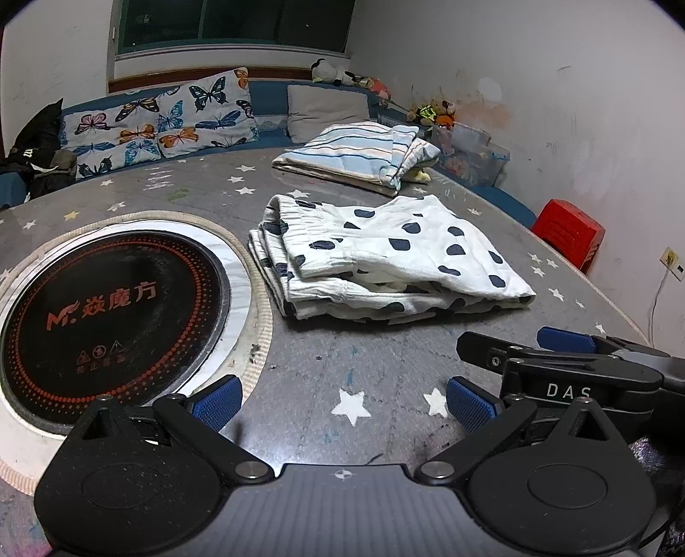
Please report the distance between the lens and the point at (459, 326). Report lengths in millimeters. 246 mm.
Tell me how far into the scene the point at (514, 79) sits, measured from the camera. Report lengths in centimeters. 122.0 cm.
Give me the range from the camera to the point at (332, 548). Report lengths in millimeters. 40 mm.
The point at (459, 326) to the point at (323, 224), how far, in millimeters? 136 mm.
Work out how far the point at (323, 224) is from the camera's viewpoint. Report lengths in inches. 9.8 in.
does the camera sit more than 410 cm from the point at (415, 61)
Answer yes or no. No.
